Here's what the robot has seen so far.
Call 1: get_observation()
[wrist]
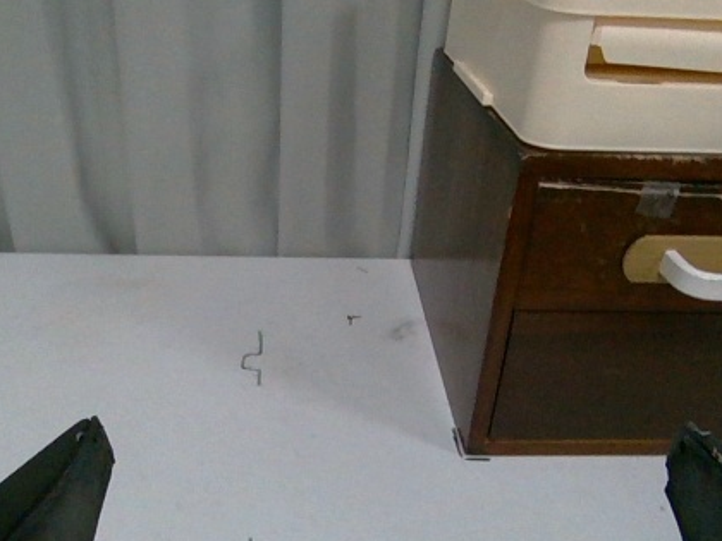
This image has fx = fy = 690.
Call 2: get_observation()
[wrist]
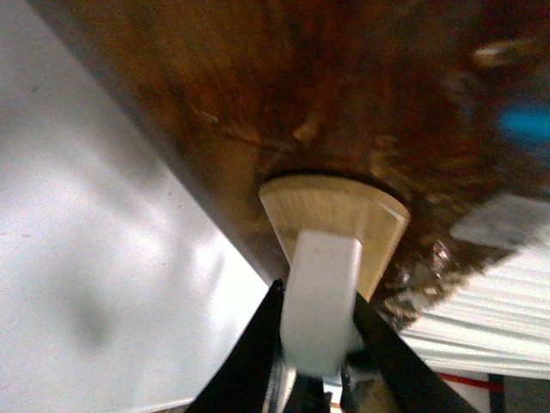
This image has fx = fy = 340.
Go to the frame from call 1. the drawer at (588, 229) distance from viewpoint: 38.5 centimetres.
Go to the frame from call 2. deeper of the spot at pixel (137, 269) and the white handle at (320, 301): The spot at pixel (137, 269).
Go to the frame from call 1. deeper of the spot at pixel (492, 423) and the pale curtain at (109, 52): The pale curtain at (109, 52).
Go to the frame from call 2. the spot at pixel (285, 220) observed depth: 7.5 centimetres.
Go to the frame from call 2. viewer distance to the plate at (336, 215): 7.0 centimetres.
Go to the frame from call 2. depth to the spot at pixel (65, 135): 18.8 centimetres.
